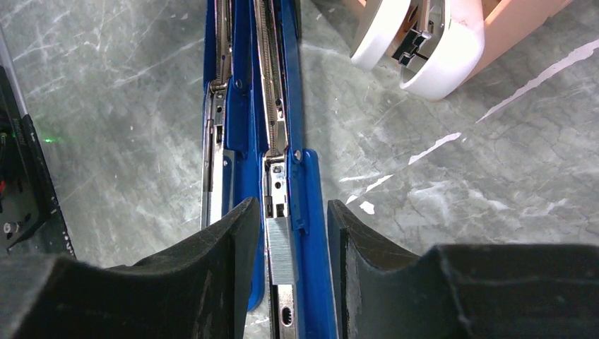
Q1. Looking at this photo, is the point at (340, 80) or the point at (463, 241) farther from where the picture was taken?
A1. The point at (340, 80).

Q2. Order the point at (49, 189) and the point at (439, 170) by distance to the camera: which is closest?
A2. The point at (439, 170).

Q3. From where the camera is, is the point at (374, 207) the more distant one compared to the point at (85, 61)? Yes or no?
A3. No.

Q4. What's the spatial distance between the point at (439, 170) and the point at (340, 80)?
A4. 79 millimetres.

